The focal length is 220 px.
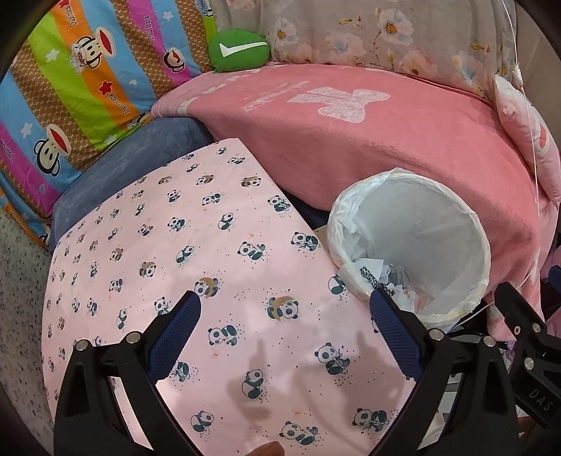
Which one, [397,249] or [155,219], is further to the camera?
[397,249]

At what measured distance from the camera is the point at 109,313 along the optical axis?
0.766 ft

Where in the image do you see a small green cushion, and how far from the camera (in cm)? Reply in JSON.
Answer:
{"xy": [238, 51], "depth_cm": 85.8}

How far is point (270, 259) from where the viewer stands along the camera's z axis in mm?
266

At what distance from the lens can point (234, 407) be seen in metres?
0.161

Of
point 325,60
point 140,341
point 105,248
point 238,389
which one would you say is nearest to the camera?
point 140,341

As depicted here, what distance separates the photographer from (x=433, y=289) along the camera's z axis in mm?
347

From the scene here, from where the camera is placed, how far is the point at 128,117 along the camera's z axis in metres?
0.709

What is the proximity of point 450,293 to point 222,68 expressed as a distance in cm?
135.3

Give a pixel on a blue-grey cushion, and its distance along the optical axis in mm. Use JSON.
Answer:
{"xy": [133, 154], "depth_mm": 603}

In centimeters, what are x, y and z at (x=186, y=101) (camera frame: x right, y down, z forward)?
(-39.3, -51.1, 68.3)

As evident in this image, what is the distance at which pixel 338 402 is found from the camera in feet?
0.507

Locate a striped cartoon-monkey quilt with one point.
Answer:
[81, 94]

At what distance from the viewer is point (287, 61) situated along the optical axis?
93.3cm

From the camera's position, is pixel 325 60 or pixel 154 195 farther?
pixel 325 60

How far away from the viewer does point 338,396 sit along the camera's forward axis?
0.158 metres

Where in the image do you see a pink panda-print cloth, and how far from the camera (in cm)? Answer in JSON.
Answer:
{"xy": [196, 252], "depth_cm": 28.6}

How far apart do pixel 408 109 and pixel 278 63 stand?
90.5cm

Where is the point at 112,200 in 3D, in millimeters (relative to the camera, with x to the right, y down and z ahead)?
(-442, -75, 418)

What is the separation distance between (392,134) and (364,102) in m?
0.171

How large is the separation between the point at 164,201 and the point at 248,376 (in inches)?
13.45
